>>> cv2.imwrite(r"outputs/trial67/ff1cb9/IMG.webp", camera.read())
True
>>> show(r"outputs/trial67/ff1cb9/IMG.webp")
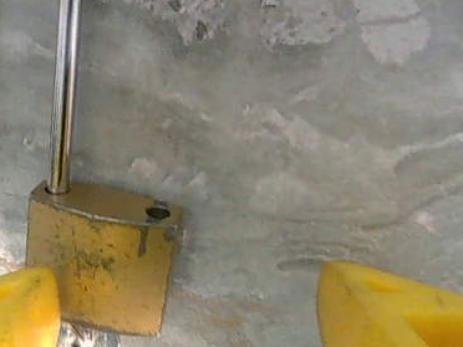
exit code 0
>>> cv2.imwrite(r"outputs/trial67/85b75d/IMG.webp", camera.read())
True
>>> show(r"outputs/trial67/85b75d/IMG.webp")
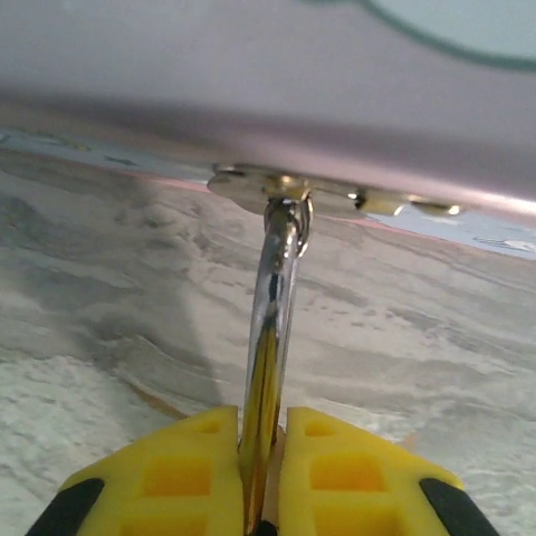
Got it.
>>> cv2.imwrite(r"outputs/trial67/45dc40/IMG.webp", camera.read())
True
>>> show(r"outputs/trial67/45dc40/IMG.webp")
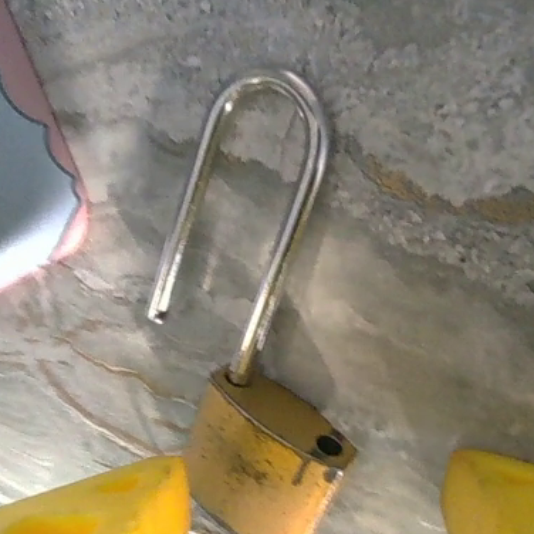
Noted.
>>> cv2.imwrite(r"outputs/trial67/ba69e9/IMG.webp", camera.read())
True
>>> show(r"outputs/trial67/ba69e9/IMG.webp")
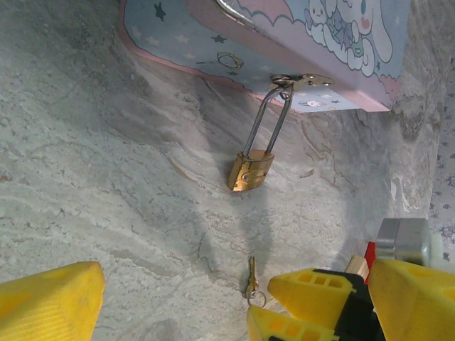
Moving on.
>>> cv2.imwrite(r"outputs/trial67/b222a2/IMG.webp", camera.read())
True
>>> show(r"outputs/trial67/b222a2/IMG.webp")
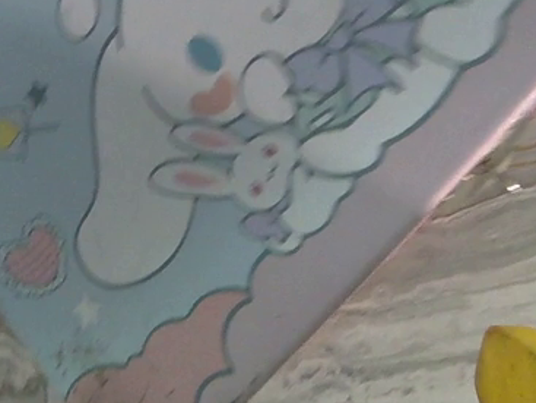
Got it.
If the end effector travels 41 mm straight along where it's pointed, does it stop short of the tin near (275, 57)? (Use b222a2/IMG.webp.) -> no
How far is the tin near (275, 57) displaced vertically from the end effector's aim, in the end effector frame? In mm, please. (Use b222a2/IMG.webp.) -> In the gripper's frame, the tin near (275, 57)'s up/down displacement from the approach line is 43 mm up.
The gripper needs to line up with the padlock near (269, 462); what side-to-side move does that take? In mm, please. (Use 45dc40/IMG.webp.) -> The horizontal offset in the image from the tool tip to the padlock near (269, 462) is 9 mm to the left.
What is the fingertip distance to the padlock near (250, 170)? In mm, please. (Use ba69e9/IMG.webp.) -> The padlock near (250, 170) is located 98 mm from the end effector's fingertips.
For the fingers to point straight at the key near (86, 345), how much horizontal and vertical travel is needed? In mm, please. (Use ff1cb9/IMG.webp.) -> The sideways and vertical offset from the gripper's axis to the key near (86, 345) is 24 mm to the left and 28 mm down.
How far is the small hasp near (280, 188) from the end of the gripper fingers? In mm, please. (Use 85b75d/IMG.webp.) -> The straight-line distance between the gripper tips and the small hasp near (280, 188) is 54 mm.
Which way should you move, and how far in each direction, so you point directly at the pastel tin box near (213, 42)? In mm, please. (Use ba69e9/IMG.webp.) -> Aiming the tool tip at the pastel tin box near (213, 42) without moving forward requires 9 mm to the left and 70 mm up.
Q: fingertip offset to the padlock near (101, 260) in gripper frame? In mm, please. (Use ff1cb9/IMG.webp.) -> Measured from the fingertips in the gripper frame, the padlock near (101, 260) lies 17 mm to the left, 4 mm up and 4 mm forward.
